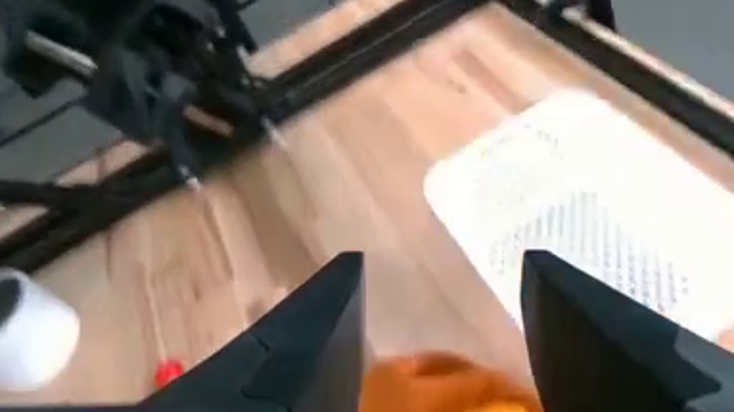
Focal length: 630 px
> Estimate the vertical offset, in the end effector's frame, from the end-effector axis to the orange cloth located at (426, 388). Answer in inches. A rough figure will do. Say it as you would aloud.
Down: nine inches.
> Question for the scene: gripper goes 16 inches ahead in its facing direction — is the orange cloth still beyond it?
Nope.
